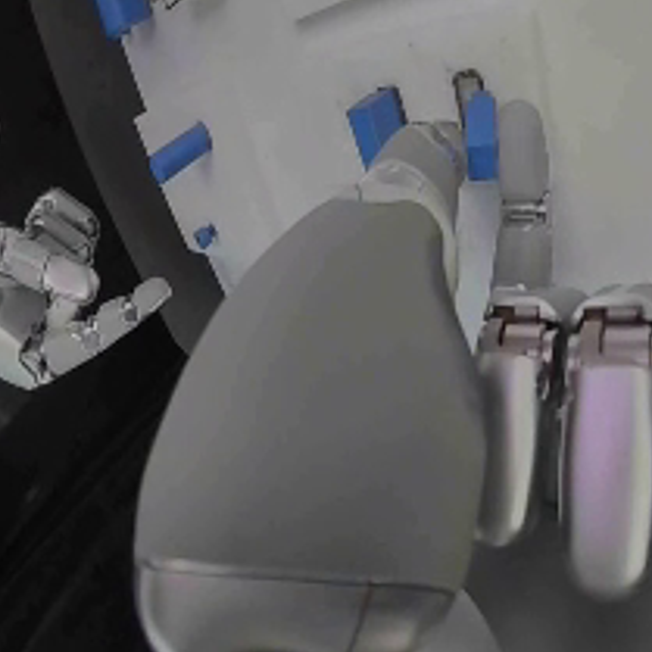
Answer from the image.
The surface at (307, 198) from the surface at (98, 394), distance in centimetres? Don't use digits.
One hundred twenty-five centimetres.
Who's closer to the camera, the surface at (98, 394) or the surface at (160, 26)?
The surface at (160, 26).
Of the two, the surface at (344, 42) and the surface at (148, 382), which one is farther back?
The surface at (148, 382).
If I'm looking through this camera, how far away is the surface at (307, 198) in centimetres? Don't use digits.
Twenty-four centimetres.
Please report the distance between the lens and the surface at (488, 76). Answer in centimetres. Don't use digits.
Twelve centimetres.
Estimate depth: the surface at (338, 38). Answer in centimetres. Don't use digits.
Sixteen centimetres.
